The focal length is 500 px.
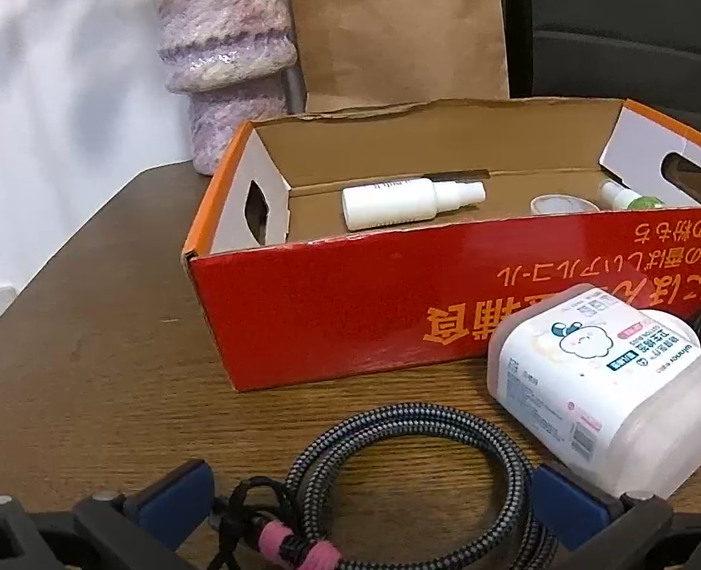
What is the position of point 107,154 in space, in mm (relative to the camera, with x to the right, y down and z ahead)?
(-322, -179, 587)

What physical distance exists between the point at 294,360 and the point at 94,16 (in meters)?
0.548

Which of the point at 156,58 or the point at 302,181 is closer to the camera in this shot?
the point at 302,181

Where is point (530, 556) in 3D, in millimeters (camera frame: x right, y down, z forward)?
(53, 80, 124)

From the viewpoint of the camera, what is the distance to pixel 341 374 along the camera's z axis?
214mm

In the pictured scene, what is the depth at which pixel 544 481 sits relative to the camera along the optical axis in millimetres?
115

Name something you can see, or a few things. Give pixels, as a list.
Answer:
- braided cable coil [412,499]

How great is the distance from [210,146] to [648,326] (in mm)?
420

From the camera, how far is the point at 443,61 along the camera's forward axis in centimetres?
43.7

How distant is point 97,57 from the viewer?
1.690 ft

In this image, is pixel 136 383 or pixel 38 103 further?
pixel 38 103

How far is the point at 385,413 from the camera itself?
0.584 feet

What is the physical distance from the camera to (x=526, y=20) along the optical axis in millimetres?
387

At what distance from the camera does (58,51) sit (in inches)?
19.98

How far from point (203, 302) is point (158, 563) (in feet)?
0.421

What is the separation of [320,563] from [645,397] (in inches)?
4.25

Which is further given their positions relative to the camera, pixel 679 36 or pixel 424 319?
pixel 679 36

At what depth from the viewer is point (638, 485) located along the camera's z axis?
0.402ft
